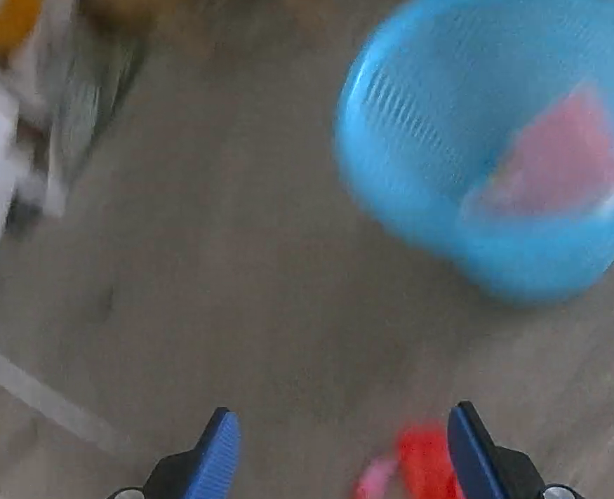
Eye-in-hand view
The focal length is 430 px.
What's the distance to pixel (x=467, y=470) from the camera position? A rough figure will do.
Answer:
about 3 inches
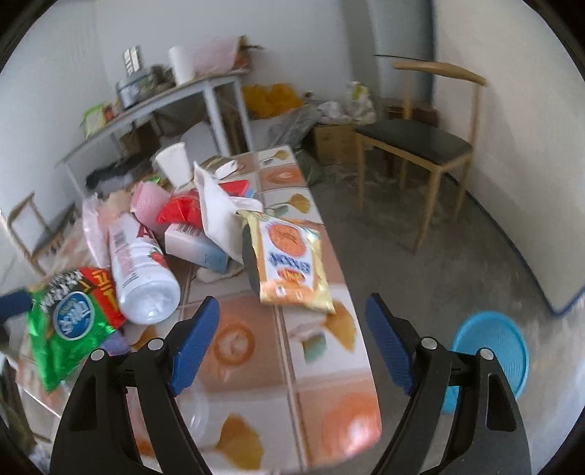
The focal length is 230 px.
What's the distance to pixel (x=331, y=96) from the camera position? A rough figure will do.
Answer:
about 69 inches
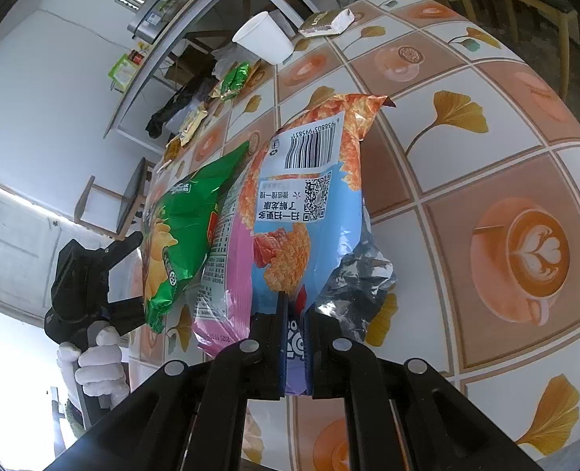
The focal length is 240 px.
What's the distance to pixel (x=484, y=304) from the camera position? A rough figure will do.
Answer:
about 3 inches
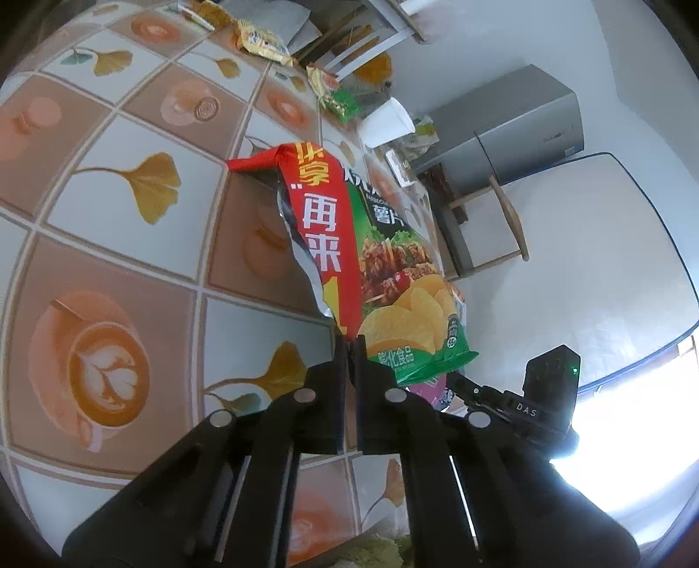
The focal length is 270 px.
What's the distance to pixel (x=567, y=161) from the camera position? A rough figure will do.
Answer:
about 54 inches
